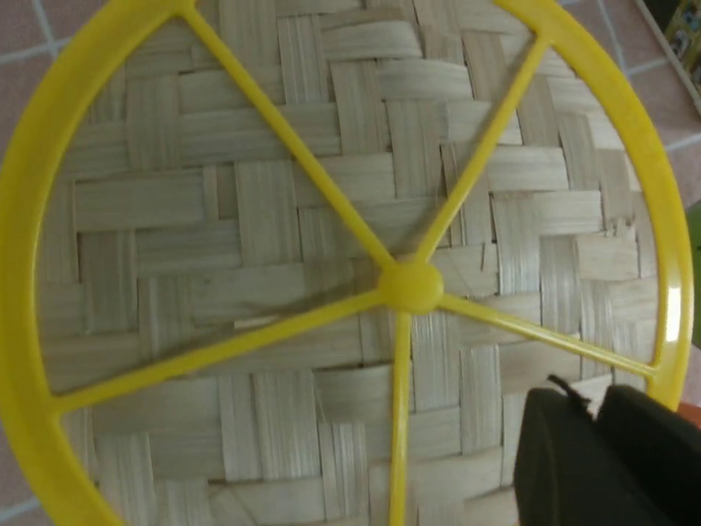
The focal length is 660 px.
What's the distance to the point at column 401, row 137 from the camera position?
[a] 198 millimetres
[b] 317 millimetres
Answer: [a] 198 millimetres
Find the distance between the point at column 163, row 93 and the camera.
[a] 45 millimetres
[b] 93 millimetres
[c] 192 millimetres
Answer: [c] 192 millimetres
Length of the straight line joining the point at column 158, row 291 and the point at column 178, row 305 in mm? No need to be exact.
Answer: 7 millimetres
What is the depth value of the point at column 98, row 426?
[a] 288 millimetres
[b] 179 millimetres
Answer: [b] 179 millimetres
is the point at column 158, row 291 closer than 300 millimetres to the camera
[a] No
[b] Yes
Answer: [b] Yes
